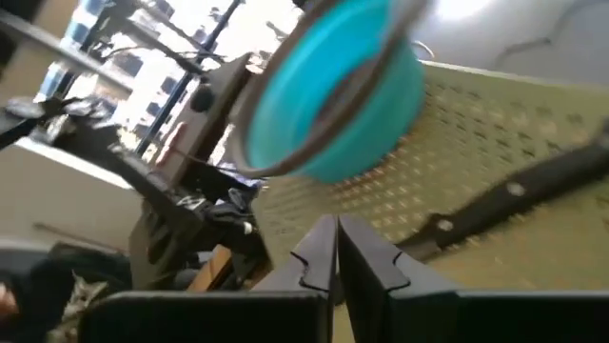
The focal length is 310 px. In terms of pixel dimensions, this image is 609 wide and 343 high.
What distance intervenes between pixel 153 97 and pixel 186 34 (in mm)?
748

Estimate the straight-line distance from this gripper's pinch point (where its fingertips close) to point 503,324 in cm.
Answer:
7.6

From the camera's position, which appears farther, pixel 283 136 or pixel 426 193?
pixel 283 136

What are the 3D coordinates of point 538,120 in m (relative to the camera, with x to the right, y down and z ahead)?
(0.124, -0.028, 0.166)

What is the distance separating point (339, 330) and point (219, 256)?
590 millimetres

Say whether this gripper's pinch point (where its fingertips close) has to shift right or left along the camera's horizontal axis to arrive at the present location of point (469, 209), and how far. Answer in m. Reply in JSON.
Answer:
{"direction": "right", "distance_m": 0.077}

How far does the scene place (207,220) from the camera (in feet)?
1.71

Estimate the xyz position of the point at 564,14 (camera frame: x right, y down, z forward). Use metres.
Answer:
(1.130, -0.695, 1.352)

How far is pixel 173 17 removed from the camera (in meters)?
3.07

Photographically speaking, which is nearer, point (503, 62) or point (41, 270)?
point (41, 270)

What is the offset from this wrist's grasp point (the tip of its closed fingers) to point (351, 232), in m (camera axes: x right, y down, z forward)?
(0.001, -0.001, -0.022)

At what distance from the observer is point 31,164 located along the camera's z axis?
283.0 cm

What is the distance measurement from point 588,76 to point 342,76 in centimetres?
134.1

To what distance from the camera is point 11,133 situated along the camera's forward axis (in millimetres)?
398

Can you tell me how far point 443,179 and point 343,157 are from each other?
0.07 m

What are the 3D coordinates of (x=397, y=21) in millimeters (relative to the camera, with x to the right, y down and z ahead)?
(49, -84, 172)

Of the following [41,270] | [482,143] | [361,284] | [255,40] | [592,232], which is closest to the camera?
[361,284]

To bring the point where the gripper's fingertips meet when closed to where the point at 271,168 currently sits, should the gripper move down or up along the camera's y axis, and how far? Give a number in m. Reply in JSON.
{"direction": "up", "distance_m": 0.021}

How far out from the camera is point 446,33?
187.7 centimetres

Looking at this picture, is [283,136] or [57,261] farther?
[57,261]

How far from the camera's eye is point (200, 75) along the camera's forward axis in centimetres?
127.7

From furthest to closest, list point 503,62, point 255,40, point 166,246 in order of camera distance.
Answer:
point 255,40 > point 503,62 > point 166,246

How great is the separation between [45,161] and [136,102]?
38.99 inches

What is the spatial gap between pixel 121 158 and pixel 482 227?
1.769 feet

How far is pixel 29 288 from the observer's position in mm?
1176

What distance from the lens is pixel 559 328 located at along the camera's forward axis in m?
0.03

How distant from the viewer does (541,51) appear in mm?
1347
